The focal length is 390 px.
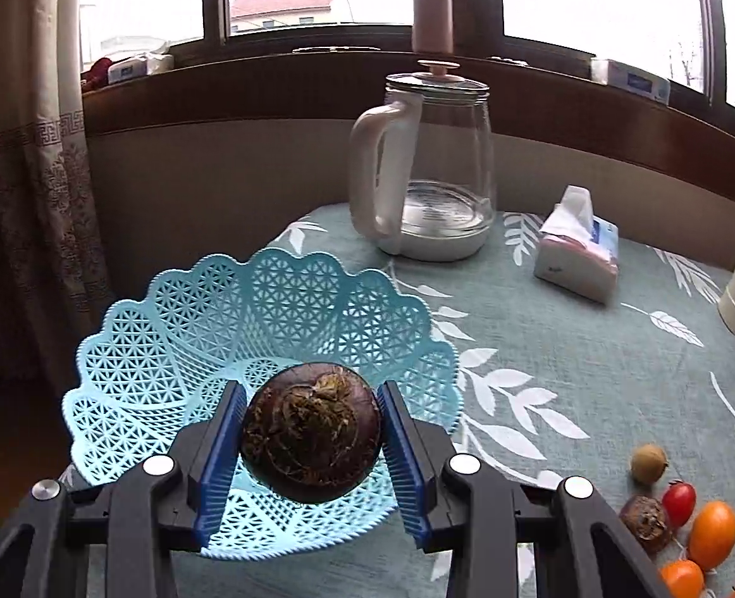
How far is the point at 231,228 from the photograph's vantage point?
28.91 inches

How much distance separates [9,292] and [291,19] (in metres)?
1.129

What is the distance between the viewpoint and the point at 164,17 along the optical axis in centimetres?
63.7

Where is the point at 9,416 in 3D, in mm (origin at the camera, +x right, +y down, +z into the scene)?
(-1232, 430, 885)

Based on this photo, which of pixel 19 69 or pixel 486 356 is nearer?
pixel 486 356

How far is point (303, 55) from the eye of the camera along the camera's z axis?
21.30 inches

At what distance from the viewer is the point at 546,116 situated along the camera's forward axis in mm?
516

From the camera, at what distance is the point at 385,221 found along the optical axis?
1.279ft

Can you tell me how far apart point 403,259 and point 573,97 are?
39.7 cm

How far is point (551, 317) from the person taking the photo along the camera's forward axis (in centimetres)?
33.1

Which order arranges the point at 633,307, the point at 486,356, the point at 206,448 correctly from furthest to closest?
the point at 633,307 → the point at 486,356 → the point at 206,448

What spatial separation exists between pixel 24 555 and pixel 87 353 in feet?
0.589

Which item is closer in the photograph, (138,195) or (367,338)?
(367,338)

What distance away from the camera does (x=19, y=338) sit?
916 millimetres

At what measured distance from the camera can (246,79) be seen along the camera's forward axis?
576mm

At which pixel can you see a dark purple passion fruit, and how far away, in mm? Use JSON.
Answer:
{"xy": [311, 431], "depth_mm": 96}

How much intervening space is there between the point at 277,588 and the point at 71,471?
0.144 metres

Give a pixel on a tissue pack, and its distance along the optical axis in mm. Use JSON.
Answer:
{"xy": [575, 247], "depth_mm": 360}

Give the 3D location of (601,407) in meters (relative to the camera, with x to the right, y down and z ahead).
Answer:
(0.180, 0.080, 0.249)

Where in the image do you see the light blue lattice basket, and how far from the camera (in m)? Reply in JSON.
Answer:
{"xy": [161, 361], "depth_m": 0.235}

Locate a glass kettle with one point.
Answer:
(430, 171)
